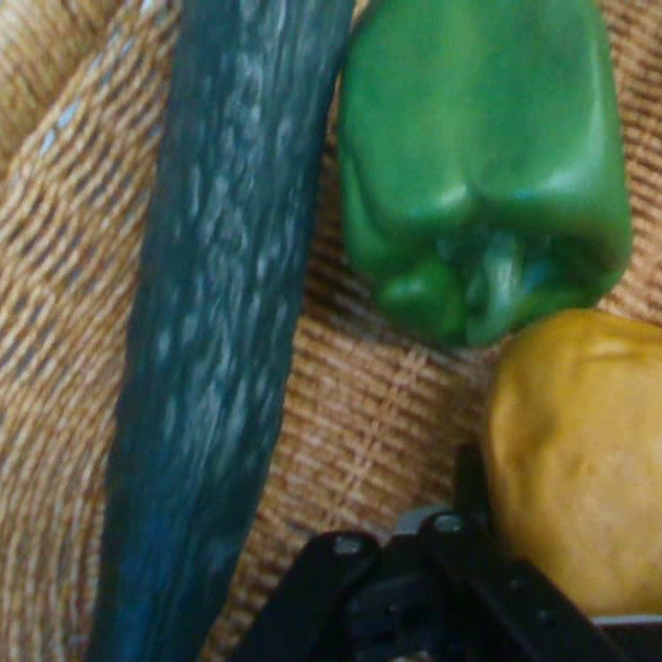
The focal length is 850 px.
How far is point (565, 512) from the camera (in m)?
0.143
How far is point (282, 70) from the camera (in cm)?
18.4
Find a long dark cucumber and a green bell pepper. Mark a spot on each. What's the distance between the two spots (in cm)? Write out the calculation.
Long dark cucumber: pixel (218, 354), depth: about 17.9 cm
Green bell pepper: pixel (478, 157), depth: about 17.6 cm
Difference in the image plane: about 6.8 cm
Depth difference = 17.9 - 17.6 = 0.3 cm
Straight-line distance = sqrt(difference in the image plane^2 + depth difference^2) = sqrt(6.8^2 + 0.3^2) = 6.8 cm
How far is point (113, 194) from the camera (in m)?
0.228
